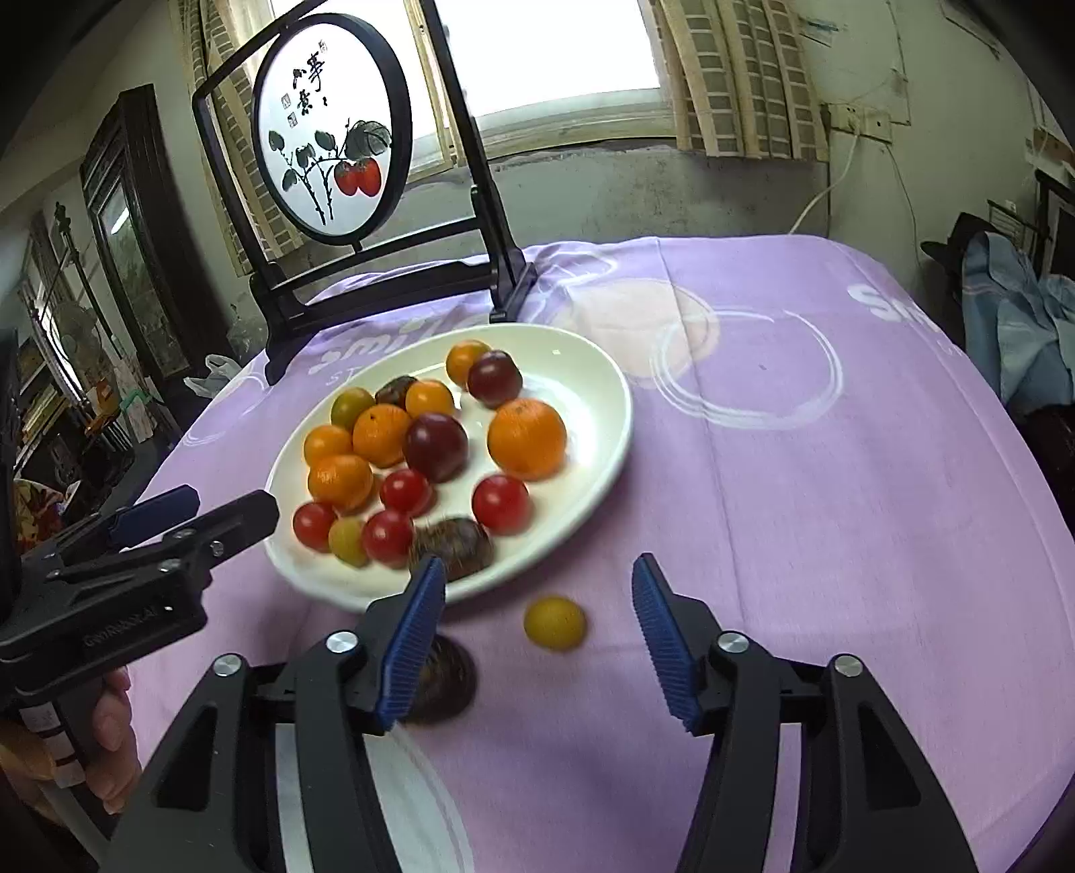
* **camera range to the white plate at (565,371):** 29.1 centimetres
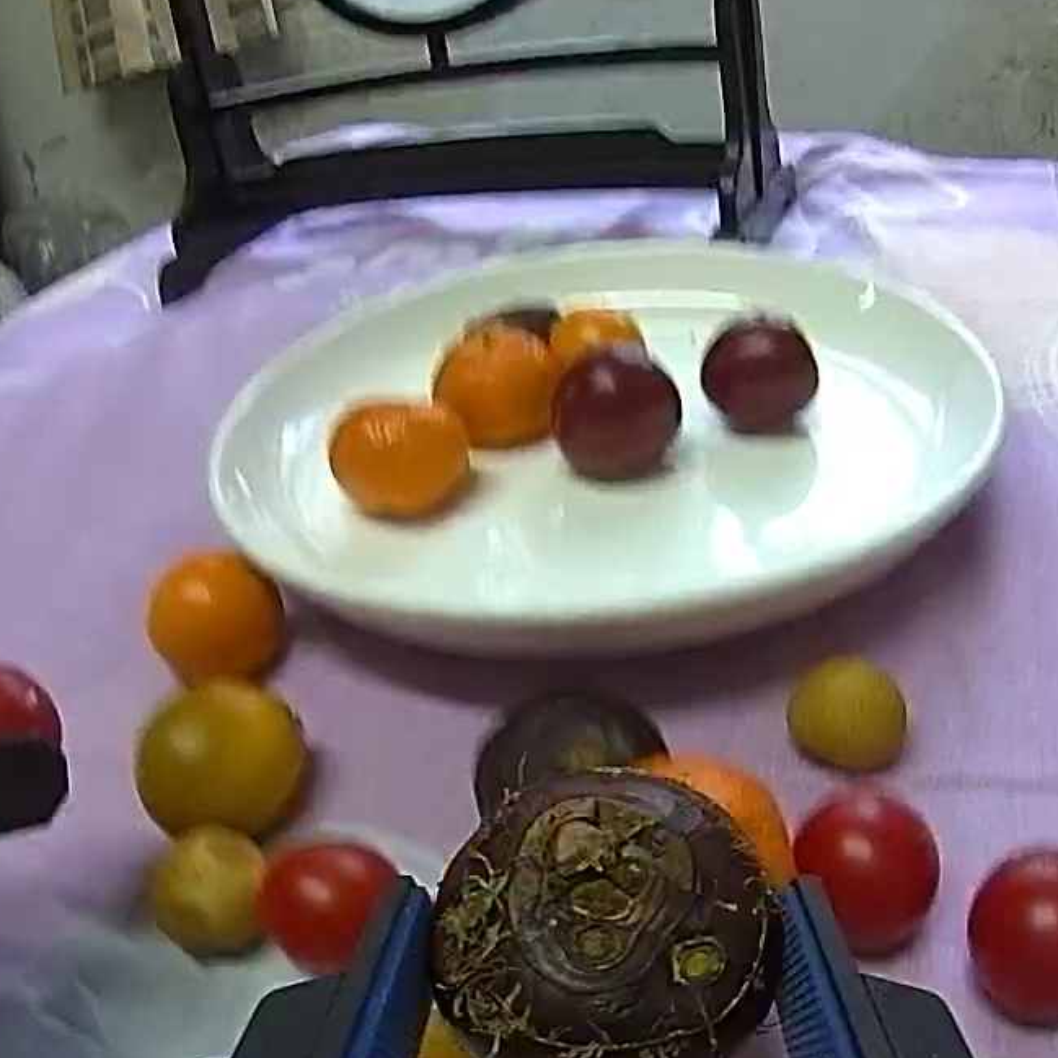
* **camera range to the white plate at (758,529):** 28.9 centimetres
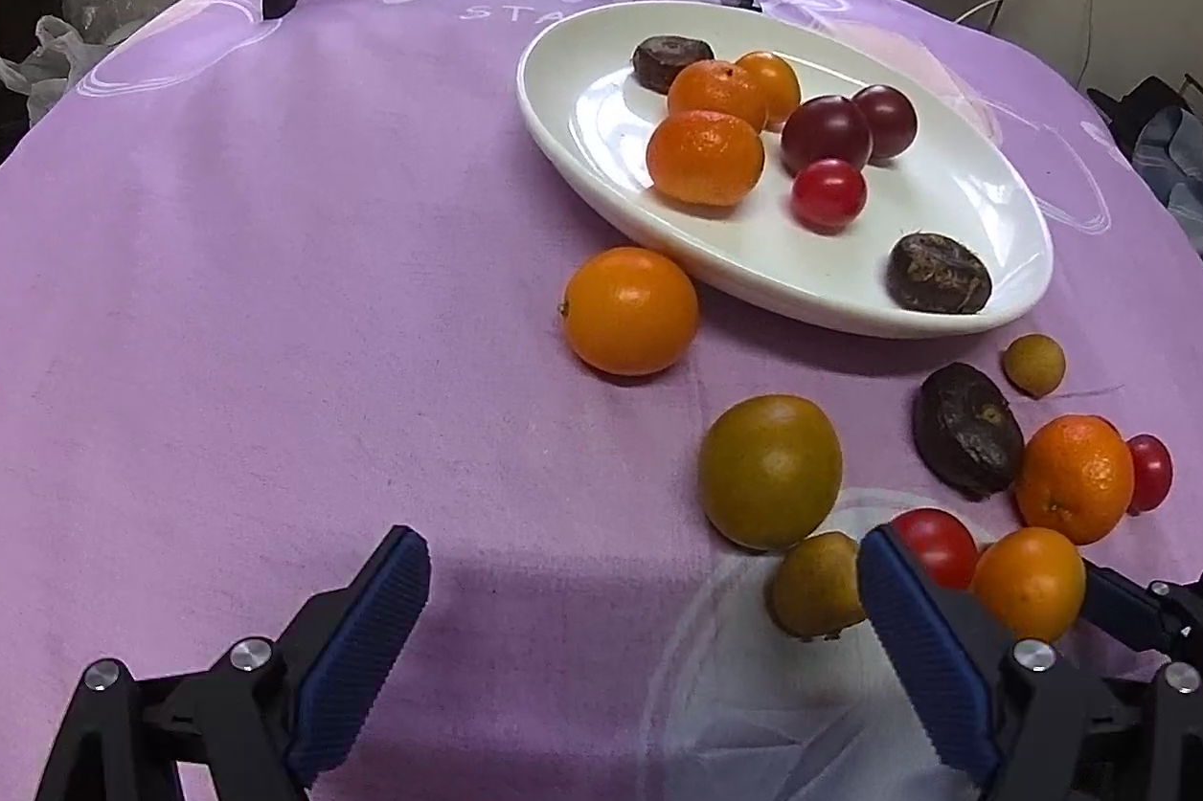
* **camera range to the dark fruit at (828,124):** 22.2 centimetres
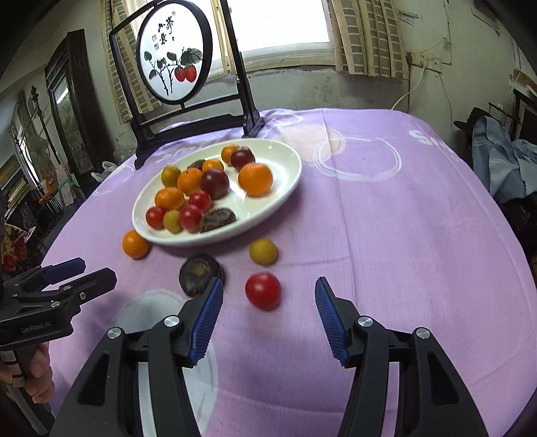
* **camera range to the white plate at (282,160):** 30.3 centimetres
